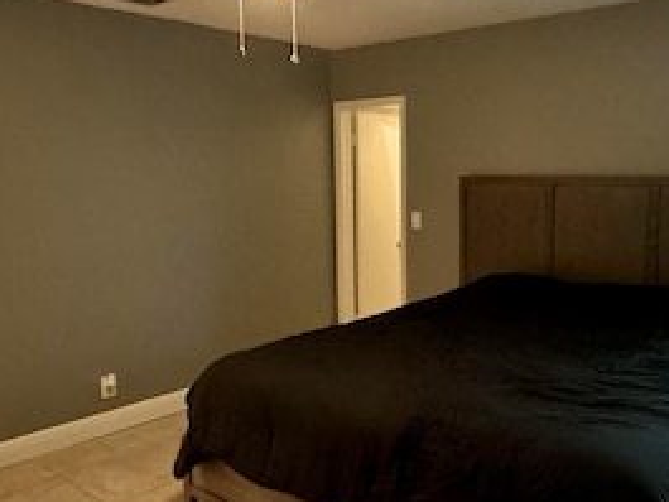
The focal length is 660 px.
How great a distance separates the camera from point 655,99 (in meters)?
3.38

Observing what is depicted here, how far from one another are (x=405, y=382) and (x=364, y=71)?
310 cm

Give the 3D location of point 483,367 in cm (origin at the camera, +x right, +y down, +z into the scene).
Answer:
(61, 46, 256)

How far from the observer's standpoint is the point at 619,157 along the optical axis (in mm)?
3560

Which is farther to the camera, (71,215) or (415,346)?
(71,215)

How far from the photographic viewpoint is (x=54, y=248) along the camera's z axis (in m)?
3.90

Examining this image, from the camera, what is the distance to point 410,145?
184 inches

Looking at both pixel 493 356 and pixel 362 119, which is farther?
pixel 362 119

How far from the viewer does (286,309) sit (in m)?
5.04

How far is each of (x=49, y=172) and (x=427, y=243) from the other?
2.38 metres

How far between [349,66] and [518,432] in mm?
3697

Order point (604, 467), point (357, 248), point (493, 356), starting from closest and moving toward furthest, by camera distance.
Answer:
point (604, 467)
point (493, 356)
point (357, 248)

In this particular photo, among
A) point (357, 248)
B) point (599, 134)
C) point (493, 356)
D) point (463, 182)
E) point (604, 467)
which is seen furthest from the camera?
point (357, 248)

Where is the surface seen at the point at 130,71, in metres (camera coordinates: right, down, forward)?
(-1.14, -1.05, 4.08)

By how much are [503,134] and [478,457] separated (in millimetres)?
2675

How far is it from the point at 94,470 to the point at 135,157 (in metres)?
1.76

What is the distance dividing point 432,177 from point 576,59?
1.30 meters

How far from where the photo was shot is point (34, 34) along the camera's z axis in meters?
3.73

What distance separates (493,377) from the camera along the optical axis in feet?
7.99

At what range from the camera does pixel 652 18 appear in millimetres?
3351

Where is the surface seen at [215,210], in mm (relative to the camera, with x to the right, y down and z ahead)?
(-734, -273, 4543)

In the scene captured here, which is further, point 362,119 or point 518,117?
point 362,119

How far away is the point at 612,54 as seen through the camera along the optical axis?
11.6 ft
